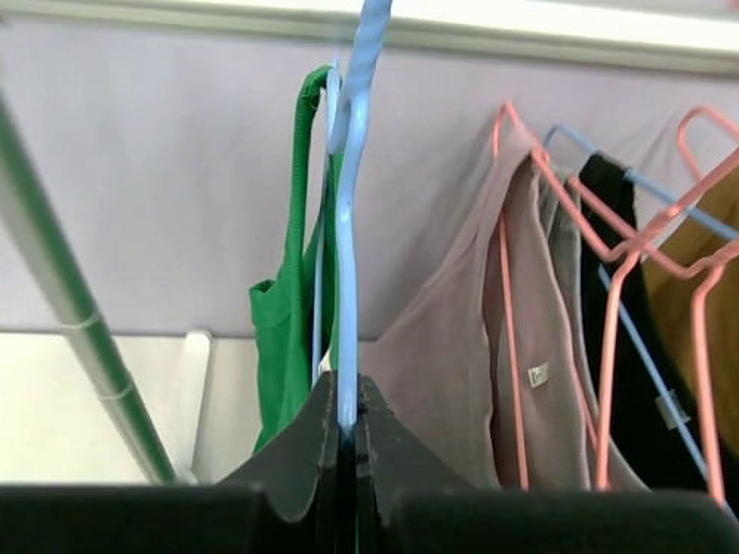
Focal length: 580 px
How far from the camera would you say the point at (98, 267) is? Approximately 0.562 m.
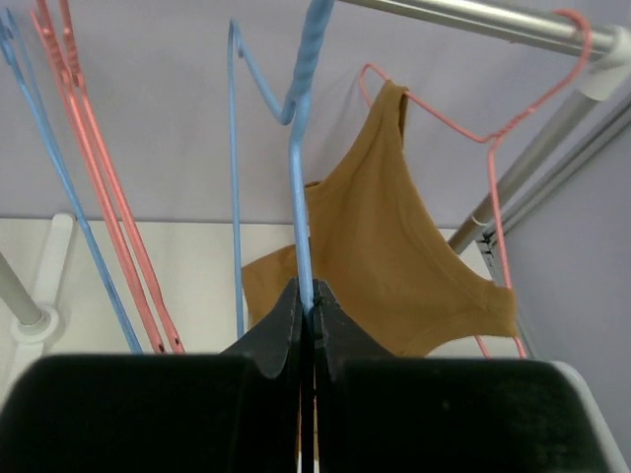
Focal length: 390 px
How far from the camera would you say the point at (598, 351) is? Approximately 0.669 m.
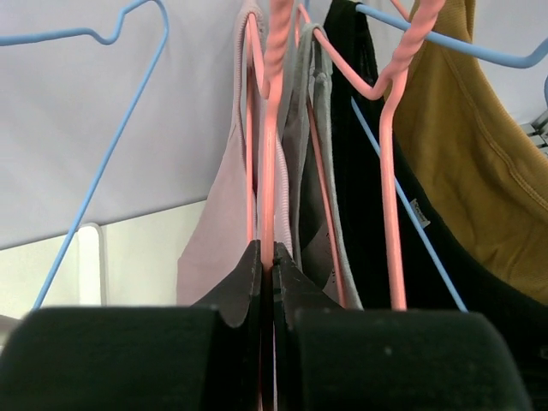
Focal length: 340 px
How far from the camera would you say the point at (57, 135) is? Approximately 0.358 m.
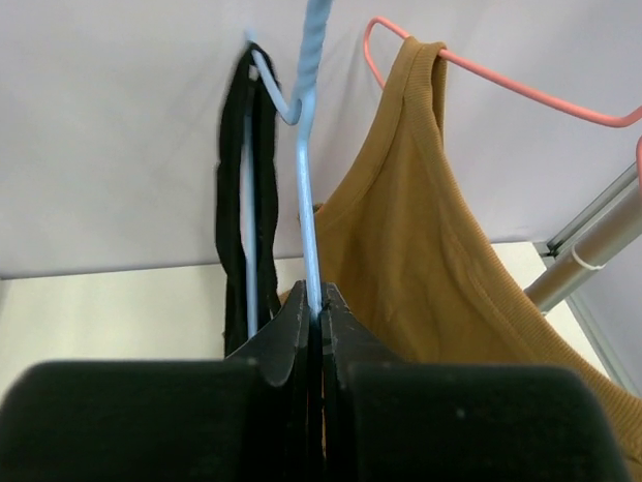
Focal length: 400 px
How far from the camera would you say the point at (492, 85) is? Approximately 0.400 m.
